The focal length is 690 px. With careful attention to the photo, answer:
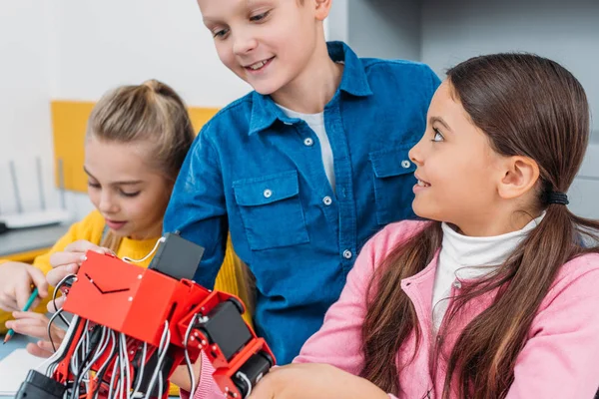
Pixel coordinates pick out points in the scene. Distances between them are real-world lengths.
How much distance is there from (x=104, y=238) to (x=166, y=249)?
0.81 meters

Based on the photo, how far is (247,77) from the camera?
39.4 inches

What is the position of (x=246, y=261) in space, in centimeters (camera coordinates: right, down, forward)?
(-8, 10, 109)

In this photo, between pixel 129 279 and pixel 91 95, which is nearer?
pixel 129 279

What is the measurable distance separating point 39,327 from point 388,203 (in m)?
0.56

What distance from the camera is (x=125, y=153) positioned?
1.24m

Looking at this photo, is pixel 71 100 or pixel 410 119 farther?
pixel 71 100

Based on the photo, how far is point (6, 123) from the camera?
223 cm

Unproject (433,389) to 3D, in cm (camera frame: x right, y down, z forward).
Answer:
(16, 23, 84)

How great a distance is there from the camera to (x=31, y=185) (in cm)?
232

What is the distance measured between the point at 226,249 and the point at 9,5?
1.47 metres

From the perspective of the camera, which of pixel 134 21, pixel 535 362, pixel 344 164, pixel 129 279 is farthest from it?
pixel 134 21

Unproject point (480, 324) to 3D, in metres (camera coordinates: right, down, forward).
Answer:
(0.21, 0.14, 0.80)

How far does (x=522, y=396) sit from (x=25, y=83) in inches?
78.1

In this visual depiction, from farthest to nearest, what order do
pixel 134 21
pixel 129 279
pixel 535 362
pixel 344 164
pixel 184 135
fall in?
pixel 134 21
pixel 184 135
pixel 344 164
pixel 535 362
pixel 129 279

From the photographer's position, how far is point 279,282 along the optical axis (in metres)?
1.07

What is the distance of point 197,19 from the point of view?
1.79 m

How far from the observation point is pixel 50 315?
4.23ft

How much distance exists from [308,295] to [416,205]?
0.27 m

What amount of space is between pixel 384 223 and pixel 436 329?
0.25 meters

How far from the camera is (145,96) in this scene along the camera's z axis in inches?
50.9

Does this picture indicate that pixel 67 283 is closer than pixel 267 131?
Yes

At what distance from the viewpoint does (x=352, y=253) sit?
1.05m
